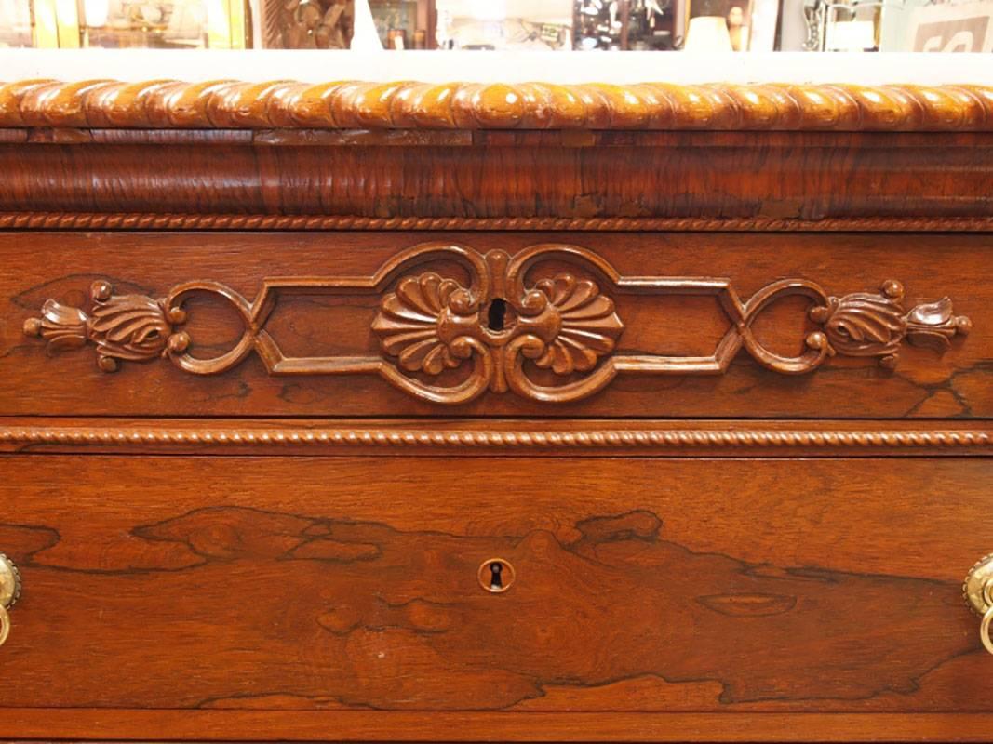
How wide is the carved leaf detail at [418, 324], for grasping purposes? 6.0 cm
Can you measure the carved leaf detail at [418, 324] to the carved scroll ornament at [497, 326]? 5.2 cm
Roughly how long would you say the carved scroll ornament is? 60.2 cm
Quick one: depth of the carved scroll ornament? 69.3 cm
